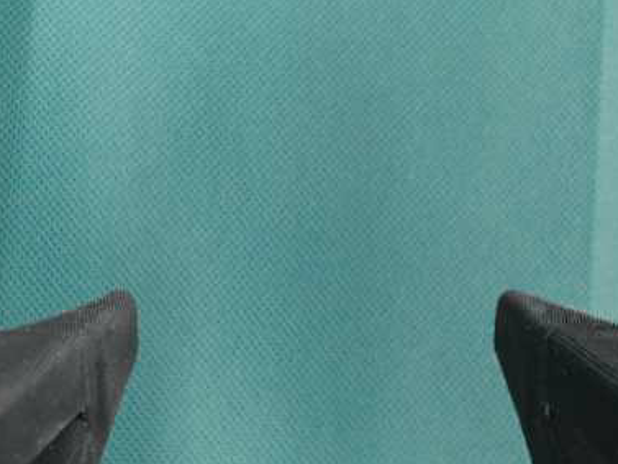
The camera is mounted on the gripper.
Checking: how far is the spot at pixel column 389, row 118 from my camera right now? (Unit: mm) Roughly 240 mm from the viewpoint.
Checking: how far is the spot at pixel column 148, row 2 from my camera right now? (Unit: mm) Roughly 238 mm from the viewpoint.
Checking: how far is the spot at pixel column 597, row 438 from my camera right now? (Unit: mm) Roughly 121 mm from the viewpoint.
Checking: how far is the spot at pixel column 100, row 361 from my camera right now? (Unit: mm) Roughly 147 mm from the viewpoint.
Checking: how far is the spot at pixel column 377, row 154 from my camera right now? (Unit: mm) Roughly 238 mm from the viewpoint.
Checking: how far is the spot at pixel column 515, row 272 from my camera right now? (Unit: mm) Roughly 238 mm from the viewpoint.
